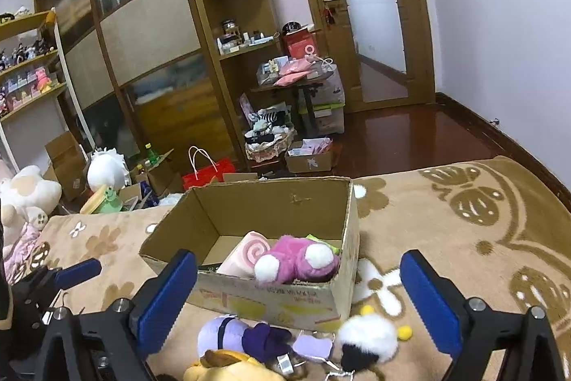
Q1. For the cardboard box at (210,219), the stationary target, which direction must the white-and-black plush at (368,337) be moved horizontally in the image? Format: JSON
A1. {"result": "left"}

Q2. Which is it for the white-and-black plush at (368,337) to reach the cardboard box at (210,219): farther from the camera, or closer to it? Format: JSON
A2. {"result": "farther"}

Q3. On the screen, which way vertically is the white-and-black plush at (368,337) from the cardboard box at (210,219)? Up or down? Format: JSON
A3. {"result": "down"}

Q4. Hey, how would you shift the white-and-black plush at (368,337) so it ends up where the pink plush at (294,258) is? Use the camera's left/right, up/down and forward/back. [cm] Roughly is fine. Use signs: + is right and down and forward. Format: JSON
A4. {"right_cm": -7, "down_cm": -8, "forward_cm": 0}

